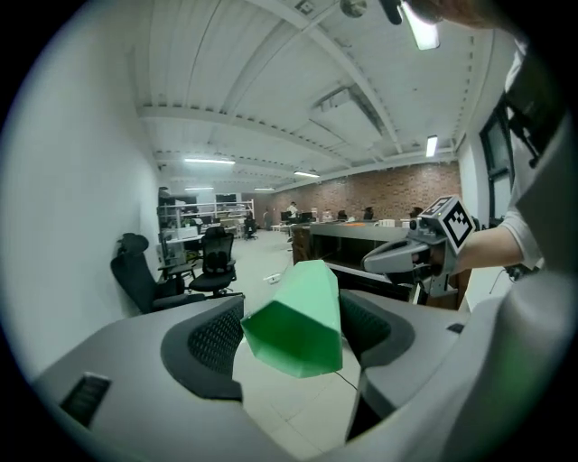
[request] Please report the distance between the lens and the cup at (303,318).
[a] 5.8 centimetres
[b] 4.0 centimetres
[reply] a
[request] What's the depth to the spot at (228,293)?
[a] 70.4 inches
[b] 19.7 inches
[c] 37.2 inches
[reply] a
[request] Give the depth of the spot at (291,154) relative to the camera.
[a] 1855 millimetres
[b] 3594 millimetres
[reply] b
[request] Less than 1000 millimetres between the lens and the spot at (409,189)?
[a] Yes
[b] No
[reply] b
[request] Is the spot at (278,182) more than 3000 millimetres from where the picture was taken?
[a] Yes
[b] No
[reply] a
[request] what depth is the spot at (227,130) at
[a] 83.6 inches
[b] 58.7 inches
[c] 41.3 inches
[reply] a
